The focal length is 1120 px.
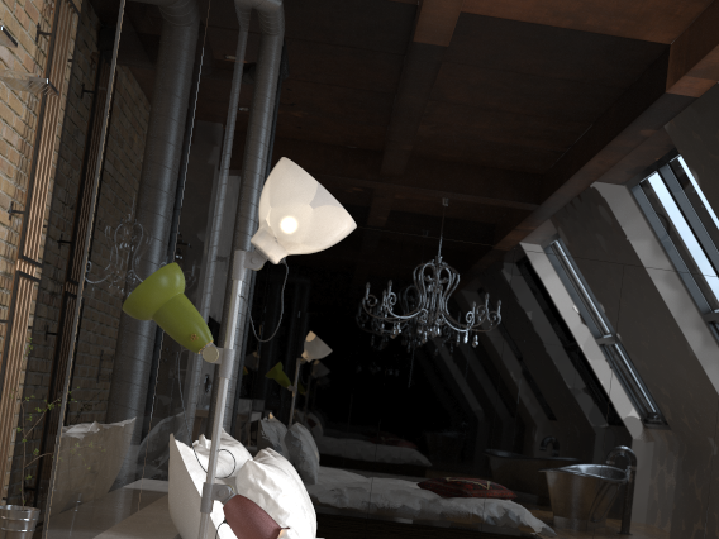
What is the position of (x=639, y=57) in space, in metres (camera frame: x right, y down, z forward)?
(1.69, -1.27, 6.74)

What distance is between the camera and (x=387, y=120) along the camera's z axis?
664cm

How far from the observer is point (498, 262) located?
6563mm

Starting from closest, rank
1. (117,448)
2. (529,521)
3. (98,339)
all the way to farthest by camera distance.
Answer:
(98,339) → (117,448) → (529,521)

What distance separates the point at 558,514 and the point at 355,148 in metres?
2.44

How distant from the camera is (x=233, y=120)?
5.61 meters

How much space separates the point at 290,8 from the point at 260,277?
1594mm

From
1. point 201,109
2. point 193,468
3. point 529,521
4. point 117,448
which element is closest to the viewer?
point 193,468

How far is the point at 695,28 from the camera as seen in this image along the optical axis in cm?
628

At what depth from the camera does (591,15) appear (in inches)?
255

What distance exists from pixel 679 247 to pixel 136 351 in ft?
13.1

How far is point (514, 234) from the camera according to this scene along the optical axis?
6586 mm

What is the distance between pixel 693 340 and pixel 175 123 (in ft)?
12.6

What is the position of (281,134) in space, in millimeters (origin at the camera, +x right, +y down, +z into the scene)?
(-447, -778, 6611)

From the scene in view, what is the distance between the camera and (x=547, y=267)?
21.6ft

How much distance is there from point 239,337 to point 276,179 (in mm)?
3469

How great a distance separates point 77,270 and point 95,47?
129 cm

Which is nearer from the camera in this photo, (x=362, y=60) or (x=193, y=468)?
(x=193, y=468)

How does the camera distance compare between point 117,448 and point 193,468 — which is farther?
point 117,448

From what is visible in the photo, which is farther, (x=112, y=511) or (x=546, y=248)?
(x=546, y=248)

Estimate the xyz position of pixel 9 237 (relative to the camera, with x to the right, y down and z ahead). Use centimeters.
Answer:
(-175, -16, 578)

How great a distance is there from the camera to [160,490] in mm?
4600

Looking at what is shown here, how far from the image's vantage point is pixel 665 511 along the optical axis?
21.1 ft
